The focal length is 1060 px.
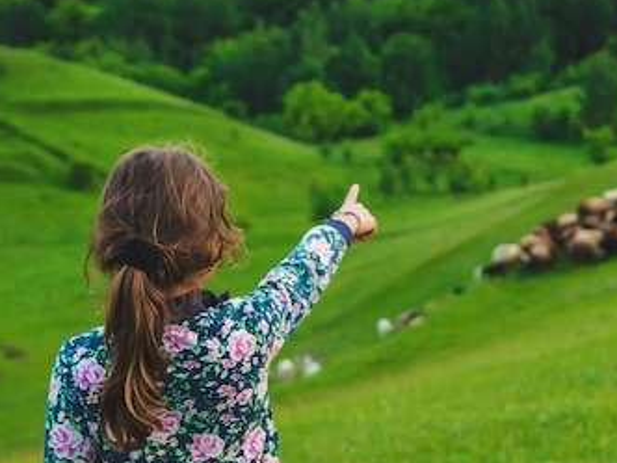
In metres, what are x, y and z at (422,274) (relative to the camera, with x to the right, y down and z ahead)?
(3.36, 1.26, 31.04)

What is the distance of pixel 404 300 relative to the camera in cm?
2921

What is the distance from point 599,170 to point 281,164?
39141 mm

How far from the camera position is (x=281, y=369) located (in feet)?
83.9

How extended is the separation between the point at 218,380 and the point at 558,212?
29.0 meters

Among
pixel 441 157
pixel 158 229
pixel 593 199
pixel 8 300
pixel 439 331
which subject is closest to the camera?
pixel 158 229

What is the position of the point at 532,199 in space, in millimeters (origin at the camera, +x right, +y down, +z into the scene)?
(7771, -1106, 36436)

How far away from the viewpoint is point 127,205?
346 centimetres

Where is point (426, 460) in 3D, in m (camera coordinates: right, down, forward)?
(1.08, 2.11, 9.65)

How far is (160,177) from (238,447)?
100 centimetres

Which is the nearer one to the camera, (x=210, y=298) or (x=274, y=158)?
(x=210, y=298)

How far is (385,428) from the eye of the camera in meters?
11.7

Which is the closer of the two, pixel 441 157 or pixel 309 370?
pixel 309 370

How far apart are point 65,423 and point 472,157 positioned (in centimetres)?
7732

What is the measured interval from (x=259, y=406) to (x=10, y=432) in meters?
23.9

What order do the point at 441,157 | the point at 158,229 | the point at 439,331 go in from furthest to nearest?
the point at 441,157, the point at 439,331, the point at 158,229

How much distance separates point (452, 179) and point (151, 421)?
6259 centimetres

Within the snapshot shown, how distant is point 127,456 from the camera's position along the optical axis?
3.59m

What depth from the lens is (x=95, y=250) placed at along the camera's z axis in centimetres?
350

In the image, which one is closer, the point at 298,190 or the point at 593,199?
the point at 593,199

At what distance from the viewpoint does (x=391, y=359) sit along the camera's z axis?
21735 mm

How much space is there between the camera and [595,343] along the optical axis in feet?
51.1

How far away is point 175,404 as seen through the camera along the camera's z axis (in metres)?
3.54
